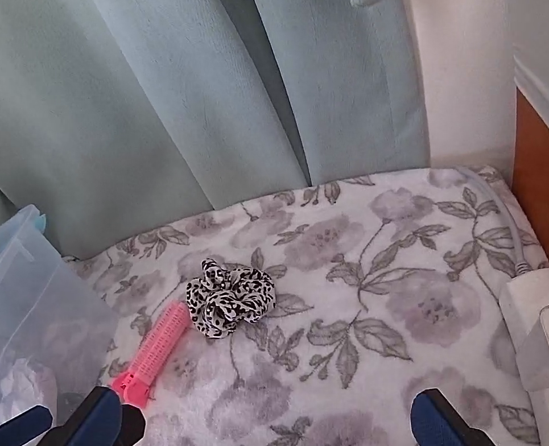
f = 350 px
[request] Distance from point (274, 160) to point (368, 110)?
A) 103 mm
B) 52 mm
C) 26 mm
D) 13 mm
[reply] A)
[request] What's the z-distance of point (302, 219) from the camera?
A) 598 mm
B) 358 mm
C) 1001 mm
[reply] B)
[request] Which is the far one, point (81, 202) or point (368, 110)?
A) point (368, 110)
B) point (81, 202)
[reply] B)
